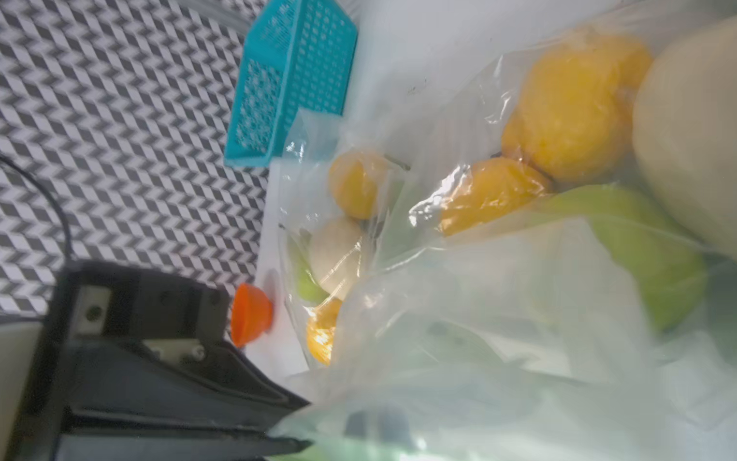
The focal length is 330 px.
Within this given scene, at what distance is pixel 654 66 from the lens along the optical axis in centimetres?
17.0

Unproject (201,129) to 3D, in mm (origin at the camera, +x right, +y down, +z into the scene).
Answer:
(-361, -202, 675)

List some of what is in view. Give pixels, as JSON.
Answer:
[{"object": "bag film", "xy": [494, 336]}]

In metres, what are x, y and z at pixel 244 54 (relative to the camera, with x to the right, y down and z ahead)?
(-0.246, -0.324, 0.627)

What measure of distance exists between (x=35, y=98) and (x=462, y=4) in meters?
0.682

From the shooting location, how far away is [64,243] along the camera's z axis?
1.753ft

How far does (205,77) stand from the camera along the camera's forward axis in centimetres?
67.7

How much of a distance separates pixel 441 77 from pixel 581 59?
0.458ft

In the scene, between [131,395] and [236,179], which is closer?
[131,395]

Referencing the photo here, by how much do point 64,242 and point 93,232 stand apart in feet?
0.143

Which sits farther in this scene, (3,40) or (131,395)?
(3,40)

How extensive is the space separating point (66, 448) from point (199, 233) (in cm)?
64.5

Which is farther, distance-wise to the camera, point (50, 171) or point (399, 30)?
point (50, 171)

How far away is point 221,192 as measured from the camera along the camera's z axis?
2.307ft

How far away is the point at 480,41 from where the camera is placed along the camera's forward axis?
29.3cm

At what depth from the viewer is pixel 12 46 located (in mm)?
494

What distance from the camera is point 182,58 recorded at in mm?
650

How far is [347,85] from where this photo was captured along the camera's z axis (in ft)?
1.534
